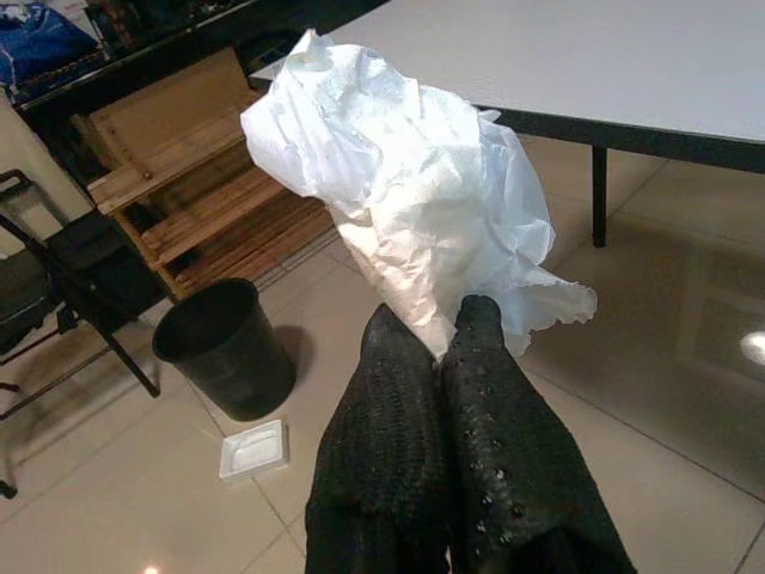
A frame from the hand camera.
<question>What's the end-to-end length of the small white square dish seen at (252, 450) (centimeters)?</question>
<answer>about 15.0 cm</answer>
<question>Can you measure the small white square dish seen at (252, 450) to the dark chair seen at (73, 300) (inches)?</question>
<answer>about 22.4 in</answer>
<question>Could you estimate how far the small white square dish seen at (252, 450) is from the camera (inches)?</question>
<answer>about 40.0 in</answer>
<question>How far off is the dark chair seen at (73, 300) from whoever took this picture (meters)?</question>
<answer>about 1.146 m</answer>
